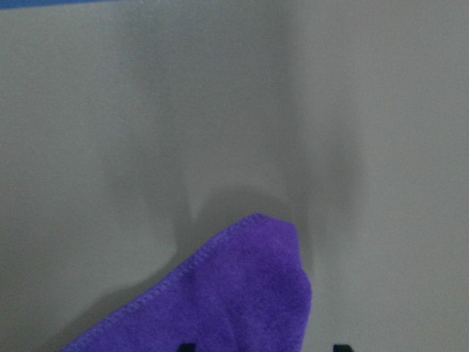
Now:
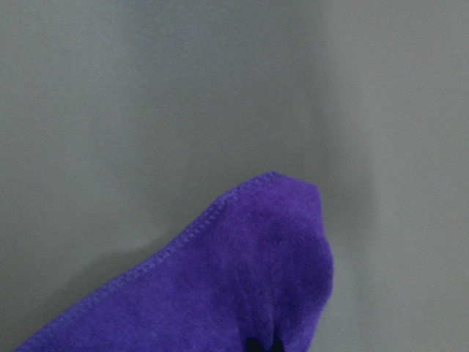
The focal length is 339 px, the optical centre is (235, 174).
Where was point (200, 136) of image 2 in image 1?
[219, 178]
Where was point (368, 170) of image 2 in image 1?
[363, 212]
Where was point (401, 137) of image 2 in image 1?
[391, 184]
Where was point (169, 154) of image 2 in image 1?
[191, 193]
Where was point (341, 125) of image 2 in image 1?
[341, 173]
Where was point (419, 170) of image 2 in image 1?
[406, 213]
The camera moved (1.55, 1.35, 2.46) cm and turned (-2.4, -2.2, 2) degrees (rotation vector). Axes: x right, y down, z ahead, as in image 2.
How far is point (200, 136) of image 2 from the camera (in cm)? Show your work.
Match in image 1: (219, 178)
Lens distortion: small
Corrected for the turn = (219, 178) rotated by (2.4, 2.2, -2) degrees = (232, 164)
Shift in x = 232 - 200 = 32 px
Pixels from centre = 232 - 235 = -3 px
Depth = (focal length * move right - pixels from centre * move ahead) / shift = (339 * 1.55 - (-3) * 2.46) / 32 = (525.45 - (-7.38)) / 32 = 532.83 / 32 = 16.7 cm
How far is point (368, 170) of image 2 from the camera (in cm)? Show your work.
Match in image 1: (363, 212)
Lens distortion: small
Corrected for the turn = (363, 212) rotated by (2.4, 2.2, -2) degrees = (379, 193)
Shift in y = 193 - 170 = 23 px
Pixels from centre = 193 - 174 = 19 px
Depth = (focal length * move down - pixels from centre * move ahead) / shift = (339 * 1.35 - 19 * 2.46) / 23 = (457.65 - 46.74) / 23 = 410.91 / 23 = 17.9 cm
